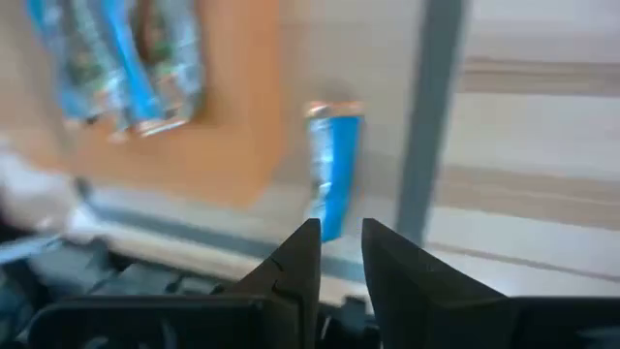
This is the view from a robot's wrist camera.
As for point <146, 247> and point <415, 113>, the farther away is point <146, 247>.
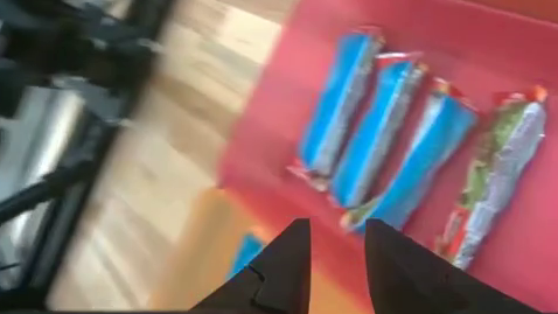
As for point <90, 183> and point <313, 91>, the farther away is point <90, 183>.
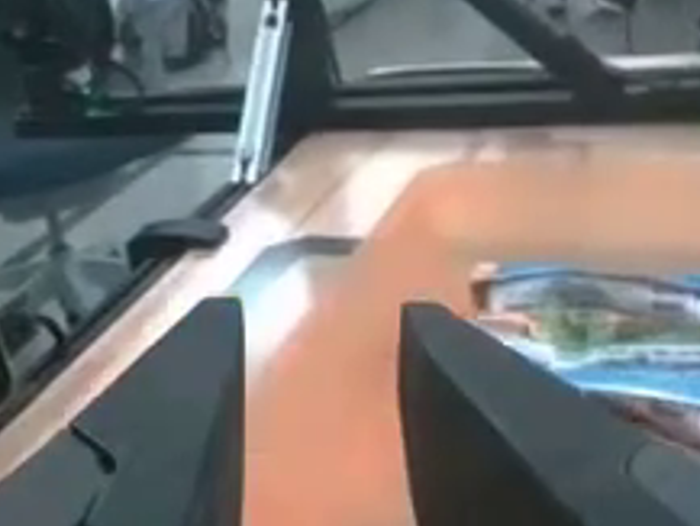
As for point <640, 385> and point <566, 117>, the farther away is point <566, 117>.
